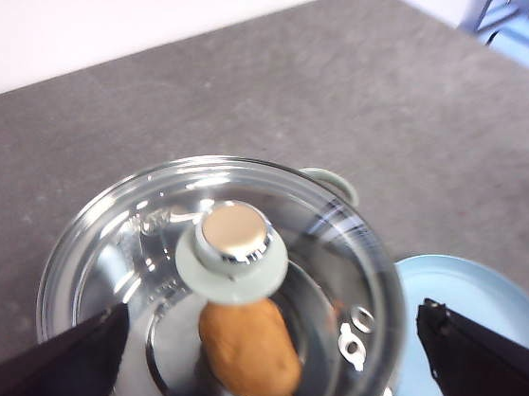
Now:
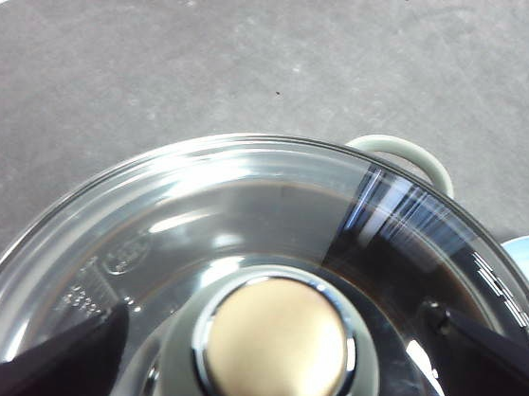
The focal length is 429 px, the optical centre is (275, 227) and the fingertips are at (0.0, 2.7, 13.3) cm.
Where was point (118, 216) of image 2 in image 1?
[154, 194]
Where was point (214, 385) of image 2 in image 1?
[207, 241]
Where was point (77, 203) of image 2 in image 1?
[132, 183]
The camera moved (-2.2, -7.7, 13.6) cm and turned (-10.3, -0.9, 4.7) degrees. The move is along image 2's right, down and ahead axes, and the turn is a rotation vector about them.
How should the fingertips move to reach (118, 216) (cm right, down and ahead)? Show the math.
Match in image 1: (154, 194)
Lens distortion: small
Corrected for the turn = (154, 194) rotated by (10.3, 0.9, -4.7) degrees = (152, 125)
Shift in y = 125 - 216 = -91 px
Pixels from centre = 125 - 227 = -102 px
Depth = (focal length * move down - pixels from centre * move ahead) / shift = (429 * (-7.7) - (-102) * 13.6) / (-91) = (-3303.3 - (-1387.2)) / (-91) = -1916.1 / (-91) = 21.1 cm
Right of the camera = (x - centre x) * depth / focal length = (118 - 275) * 21.1 / 429 = -7.7 cm
Down from the camera = (y - centre y) * depth / focal length = (216 - 227) * 21.1 / 429 = -0.5 cm
From the fingertips = (right, down, depth) - fingertips = (-7.7, -0.5, 21.1) - (0.0, 2.7, 13.3) = (-7.7, -3.2, 7.8) cm
Would closing now pinch that exact spot? no
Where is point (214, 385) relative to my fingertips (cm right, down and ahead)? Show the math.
Match in image 1: (207, 241)
Lens distortion: small
Corrected for the turn = (207, 241) rotated by (10.3, 0.9, -4.7) degrees = (212, 169)
Shift in y = 169 - 385 = -216 px
Pixels from centre = 169 - 227 = -58 px
Depth = (focal length * move down - pixels from centre * move ahead) / shift = (429 * (-7.7) - (-58) * 13.6) / (-216) = (-3303.3 - (-788.8)) / (-216) = -2514.5 / (-216) = 11.6 cm
Right of the camera = (x - centre x) * depth / focal length = (214 - 275) * 11.6 / 429 = -1.6 cm
Down from the camera = (y - centre y) * depth / focal length = (385 - 227) * 11.6 / 429 = 4.3 cm
From the fingertips = (right, down, depth) - fingertips = (-1.6, 4.3, 11.6) - (0.0, 2.7, 13.3) = (-1.6, 1.6, -1.7) cm
Would closing now pinch that exact spot? yes
